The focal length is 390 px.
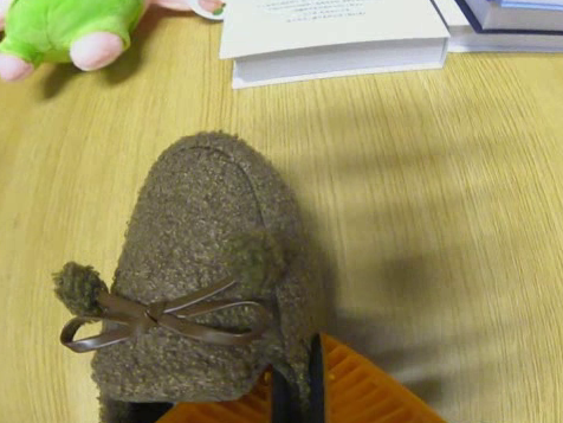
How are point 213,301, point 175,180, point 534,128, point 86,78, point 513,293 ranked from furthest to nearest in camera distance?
point 86,78 > point 534,128 > point 513,293 > point 175,180 > point 213,301

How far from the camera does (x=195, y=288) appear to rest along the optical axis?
13.0 cm

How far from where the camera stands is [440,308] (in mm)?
198

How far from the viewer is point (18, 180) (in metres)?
0.289

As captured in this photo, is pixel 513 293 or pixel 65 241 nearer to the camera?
pixel 513 293

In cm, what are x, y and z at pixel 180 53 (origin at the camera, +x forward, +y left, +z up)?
(31.3, 9.3, 15.9)

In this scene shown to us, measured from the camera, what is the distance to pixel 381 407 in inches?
3.79

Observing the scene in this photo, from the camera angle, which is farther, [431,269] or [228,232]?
[431,269]

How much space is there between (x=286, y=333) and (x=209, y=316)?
2.7 cm

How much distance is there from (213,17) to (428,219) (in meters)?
0.279

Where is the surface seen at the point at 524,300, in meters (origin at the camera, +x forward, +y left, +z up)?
(0.188, -0.139, -0.062)

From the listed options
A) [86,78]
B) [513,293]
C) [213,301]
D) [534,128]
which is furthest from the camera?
[86,78]

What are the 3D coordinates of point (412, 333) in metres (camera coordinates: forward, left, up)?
(0.196, -0.071, -0.078)

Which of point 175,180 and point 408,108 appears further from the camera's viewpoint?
point 408,108

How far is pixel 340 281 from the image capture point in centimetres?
21.5

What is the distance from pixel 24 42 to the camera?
0.824ft

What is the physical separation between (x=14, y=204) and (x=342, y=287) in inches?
10.91

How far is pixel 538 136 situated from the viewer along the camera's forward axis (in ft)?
0.732

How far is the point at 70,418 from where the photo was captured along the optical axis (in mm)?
201

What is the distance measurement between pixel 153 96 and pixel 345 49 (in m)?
0.162

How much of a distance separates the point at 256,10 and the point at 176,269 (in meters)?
0.246

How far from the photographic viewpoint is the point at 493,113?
0.774 ft

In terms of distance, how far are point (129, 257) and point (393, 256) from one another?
0.466 ft
